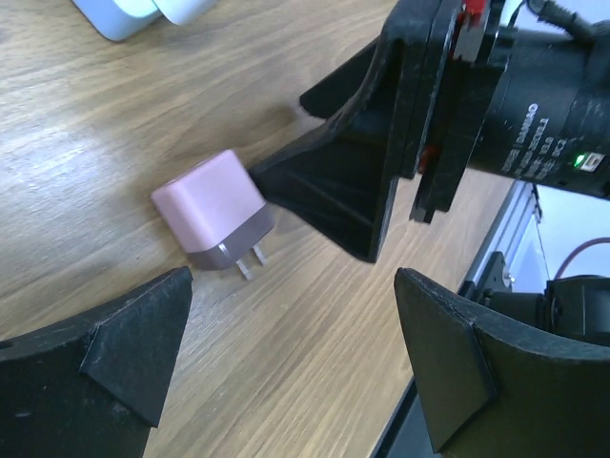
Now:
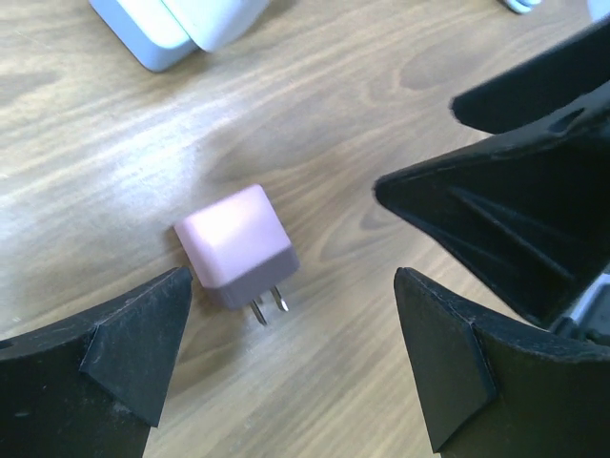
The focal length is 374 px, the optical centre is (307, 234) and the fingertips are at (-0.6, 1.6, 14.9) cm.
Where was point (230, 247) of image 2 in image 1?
[209, 213]
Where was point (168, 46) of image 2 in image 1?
[136, 14]
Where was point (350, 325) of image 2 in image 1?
[305, 294]
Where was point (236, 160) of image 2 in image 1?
[198, 137]
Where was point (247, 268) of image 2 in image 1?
[227, 233]
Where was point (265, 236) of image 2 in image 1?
[243, 198]
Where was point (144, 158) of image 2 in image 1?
[107, 131]
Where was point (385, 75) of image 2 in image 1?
[324, 63]
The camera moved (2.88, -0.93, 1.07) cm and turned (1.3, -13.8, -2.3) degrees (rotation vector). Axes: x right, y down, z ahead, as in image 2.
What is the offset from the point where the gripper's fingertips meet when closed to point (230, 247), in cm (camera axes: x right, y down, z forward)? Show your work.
Match in image 1: (209, 213)
Lens distortion: small
Corrected for the turn = (209, 213) rotated by (-1.3, 13.8, 2.3) degrees = (302, 220)
Parallax in x = 302 − 230 = 72 px
Pixels from centre = 302 − 307 = -5 px
Depth = (focal length × move right − pixels from centre × move ahead) / parallax = (374 × 2.88 − (-5) × 1.07) / 72 = (1077.12 − (-5.35)) / 72 = 1082.47 / 72 = 15.0 cm
Right of the camera = (x − centre x) × depth / focal length = (230 − 307) × 15.0 / 374 = -3.1 cm
Down from the camera = (y − centre y) × depth / focal length = (247 − 234) × 15.0 / 374 = 0.5 cm
From the fingertips = (right, down, depth) − fingertips = (-3.1, 0.5, 15.0) − (-0.6, 1.6, 14.9) = (-2.5, -1.1, 0.1) cm
Would the fingertips close on that exact spot? maybe
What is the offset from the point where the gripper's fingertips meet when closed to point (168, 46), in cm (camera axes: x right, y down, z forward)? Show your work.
Match in image 1: (136, 14)
Lens distortion: small
Corrected for the turn = (136, 14) rotated by (-1.3, 13.8, 2.3) degrees = (245, 36)
Parallax in x = 245 − 168 = 77 px
Pixels from centre = 245 − 307 = -62 px
Depth = (focal length × move right − pixels from centre × move ahead) / parallax = (374 × 2.88 − (-62) × 1.07) / 77 = (1077.12 − (-66.34)) / 77 = 1143.46 / 77 = 14.9 cm
Right of the camera = (x − centre x) × depth / focal length = (168 − 307) × 14.9 / 374 = -5.5 cm
Down from the camera = (y − centre y) × depth / focal length = (46 − 234) × 14.9 / 374 = -7.5 cm
From the fingertips = (right, down, depth) − fingertips = (-5.5, -7.5, 14.9) − (-0.6, 1.6, 14.9) = (-4.9, -9.1, 0.0) cm
Would the fingertips close on that exact spot? no
